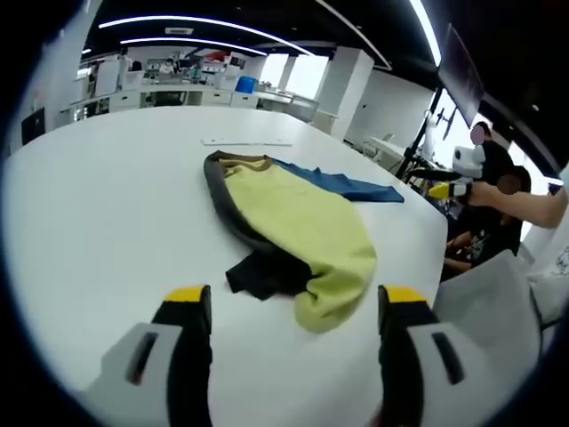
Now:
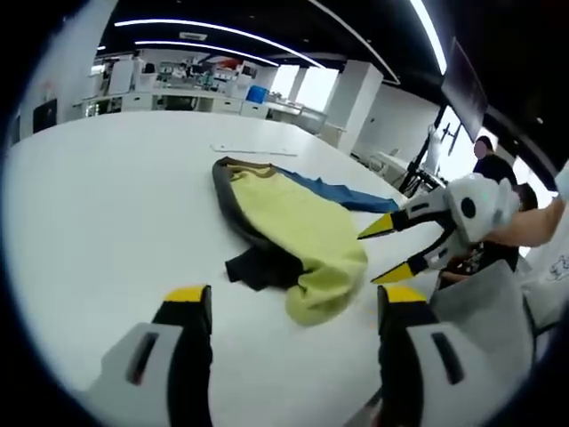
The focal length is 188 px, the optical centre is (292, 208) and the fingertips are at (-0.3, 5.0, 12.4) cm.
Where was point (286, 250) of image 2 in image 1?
[291, 253]
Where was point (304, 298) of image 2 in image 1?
[315, 306]
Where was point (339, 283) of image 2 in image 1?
[351, 286]
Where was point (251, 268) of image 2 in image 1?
[252, 274]
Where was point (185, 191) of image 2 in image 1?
[176, 191]
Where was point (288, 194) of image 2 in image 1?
[287, 188]
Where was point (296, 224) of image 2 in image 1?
[298, 222]
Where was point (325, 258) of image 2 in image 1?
[334, 260]
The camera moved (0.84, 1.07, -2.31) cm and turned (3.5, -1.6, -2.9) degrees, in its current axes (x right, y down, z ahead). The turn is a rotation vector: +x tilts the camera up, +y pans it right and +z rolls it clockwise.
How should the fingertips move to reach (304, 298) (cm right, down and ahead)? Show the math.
Match in image 1: (315, 306)
Lens distortion: too large to triangulate
Depth ≈ 17.8 cm
Right of the camera ≈ 1.2 cm
Down from the camera ≈ 9.3 cm
Offset = (right, down, depth) − fingertips = (1.2, 9.3, 17.8) − (-0.3, 5.0, 12.4) = (1.5, 4.3, 5.4) cm
Between the fingers? no
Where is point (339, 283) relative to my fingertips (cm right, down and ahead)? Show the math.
Match in image 1: (351, 286)
Lens distortion: too large to triangulate
Depth ≈ 19.2 cm
Right of the camera ≈ 5.1 cm
Down from the camera ≈ 8.3 cm
Offset = (right, down, depth) − fingertips = (5.1, 8.3, 19.2) − (-0.3, 5.0, 12.4) = (5.4, 3.3, 6.8) cm
Between the fingers? no
